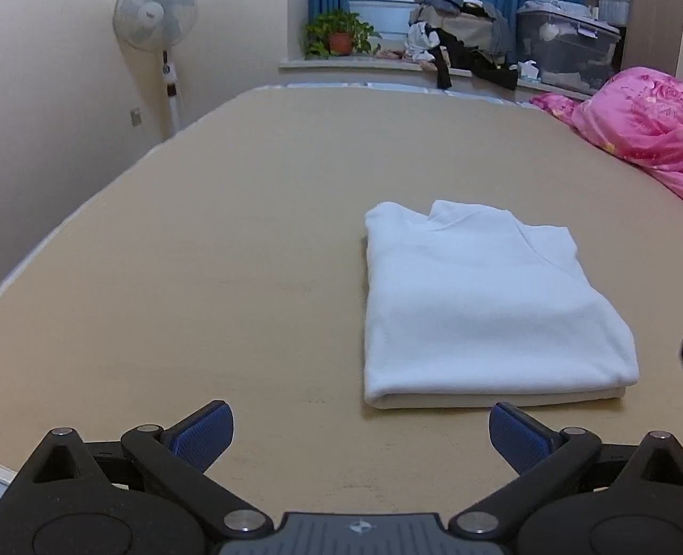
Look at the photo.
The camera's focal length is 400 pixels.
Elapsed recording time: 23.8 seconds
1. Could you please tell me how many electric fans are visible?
One fan
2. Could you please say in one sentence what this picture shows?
The picture shows a gripper in front of a folded white garment on a broad tan surface in a room.
3. Is the camera closer to the tan bed @ (214, 231) than to the spot at (62, 103)?
yep
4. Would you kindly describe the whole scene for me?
A folded white garment lies on a wide, flat tan surface, with the two dark fingers of a gripper in the foreground. Pink patterned bedding is bunched up on the right, and a white fan stands by the wall on the left. In the background, a ledge holds a potted plant, some clothes and a clear storage bin.
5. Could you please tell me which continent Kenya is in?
Africa
6. How far back from the lens is the spot at (114, 457) in cm? No need to be exact. Digits only.
8
7. The spot at (368, 7) farther than the spot at (385, 117) by in cm? No need to be exact. Digits only.
131
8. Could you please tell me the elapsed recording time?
23.8 seconds
